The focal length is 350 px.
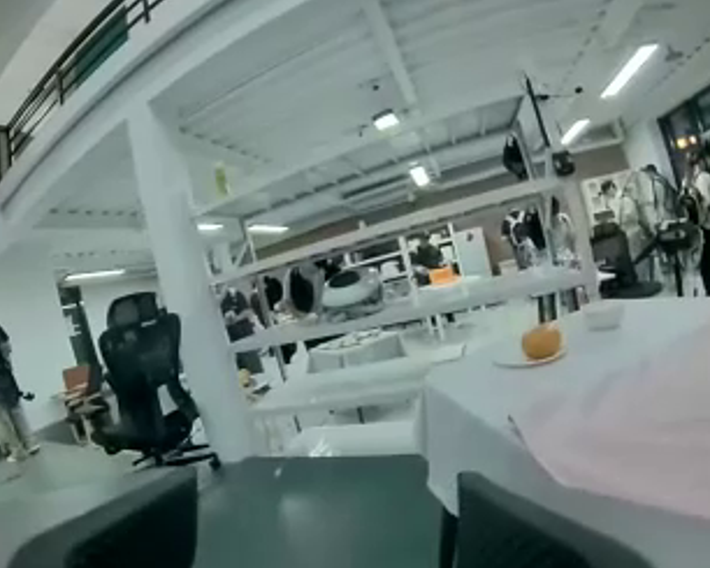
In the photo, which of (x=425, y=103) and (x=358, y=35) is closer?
(x=358, y=35)

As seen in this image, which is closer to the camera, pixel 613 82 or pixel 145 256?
pixel 613 82

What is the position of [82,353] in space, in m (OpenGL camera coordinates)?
(-3.875, -0.979, -4.065)

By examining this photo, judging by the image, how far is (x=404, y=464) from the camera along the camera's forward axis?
1666mm

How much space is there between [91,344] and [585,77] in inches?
285.24

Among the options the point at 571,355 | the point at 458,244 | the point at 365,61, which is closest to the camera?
the point at 571,355

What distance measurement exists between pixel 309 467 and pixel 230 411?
2.035ft

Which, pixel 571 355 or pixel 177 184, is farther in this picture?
pixel 177 184

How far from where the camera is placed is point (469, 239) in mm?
5928

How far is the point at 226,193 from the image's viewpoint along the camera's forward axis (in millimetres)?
1978

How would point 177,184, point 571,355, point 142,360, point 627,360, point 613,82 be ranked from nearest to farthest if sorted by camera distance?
point 627,360 → point 571,355 → point 142,360 → point 177,184 → point 613,82

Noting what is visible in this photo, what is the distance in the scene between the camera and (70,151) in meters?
2.15

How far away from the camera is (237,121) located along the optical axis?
3.00m

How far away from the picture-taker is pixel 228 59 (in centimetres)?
180.5

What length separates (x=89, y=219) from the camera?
361.5cm

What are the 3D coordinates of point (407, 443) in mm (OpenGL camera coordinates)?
(320, -945, -1945)

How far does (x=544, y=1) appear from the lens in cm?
209.6

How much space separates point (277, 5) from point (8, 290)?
4.71 meters

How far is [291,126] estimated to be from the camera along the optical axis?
3.43m

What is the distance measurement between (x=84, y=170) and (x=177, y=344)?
1859mm

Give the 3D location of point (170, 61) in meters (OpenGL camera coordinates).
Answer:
(-1.124, 1.412, -1.798)

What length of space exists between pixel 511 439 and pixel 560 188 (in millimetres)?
1333

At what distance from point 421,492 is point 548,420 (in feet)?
3.98
